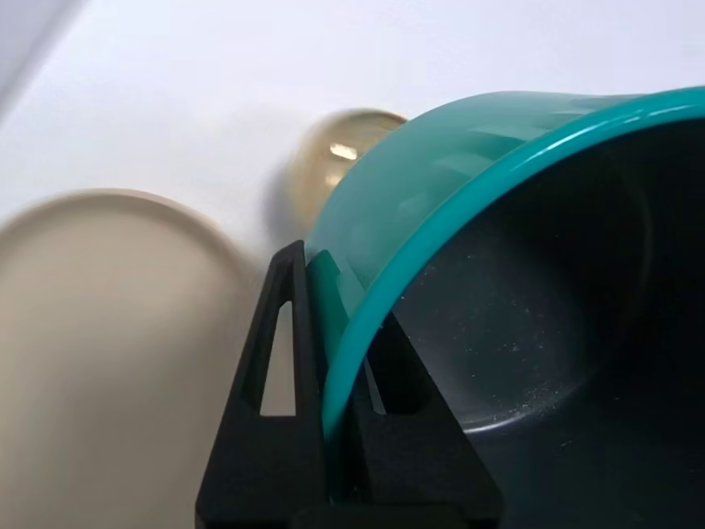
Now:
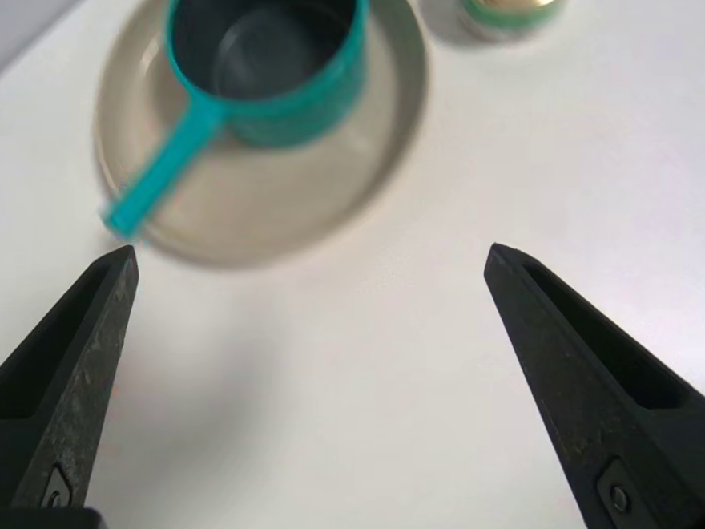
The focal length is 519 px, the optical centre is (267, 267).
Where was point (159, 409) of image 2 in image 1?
out of view
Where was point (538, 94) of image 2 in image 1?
hidden
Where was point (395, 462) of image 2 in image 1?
out of view
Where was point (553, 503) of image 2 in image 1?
out of view
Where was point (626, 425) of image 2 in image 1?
on the gripper
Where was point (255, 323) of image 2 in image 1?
out of view
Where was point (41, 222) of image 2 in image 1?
out of view
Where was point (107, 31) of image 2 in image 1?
out of view
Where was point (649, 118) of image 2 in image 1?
hidden
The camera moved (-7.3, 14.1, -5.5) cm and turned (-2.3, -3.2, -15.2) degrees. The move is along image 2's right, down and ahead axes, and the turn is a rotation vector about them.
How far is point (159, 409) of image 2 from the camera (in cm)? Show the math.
Same point in image 1: out of view, so can't triangulate
Depth ~ 33.2 cm
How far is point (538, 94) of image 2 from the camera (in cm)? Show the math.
Same point in image 1: hidden, so can't triangulate
Depth ~ 30.3 cm
